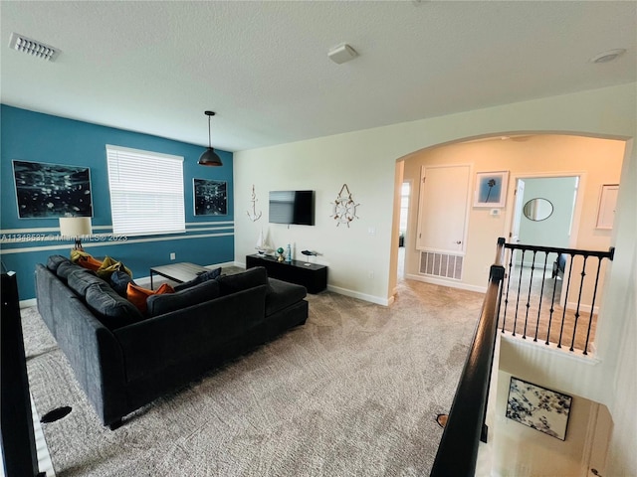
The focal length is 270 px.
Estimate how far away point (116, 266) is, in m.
2.88
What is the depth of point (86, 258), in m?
3.10
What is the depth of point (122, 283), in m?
2.44
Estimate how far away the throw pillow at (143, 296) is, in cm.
213.3
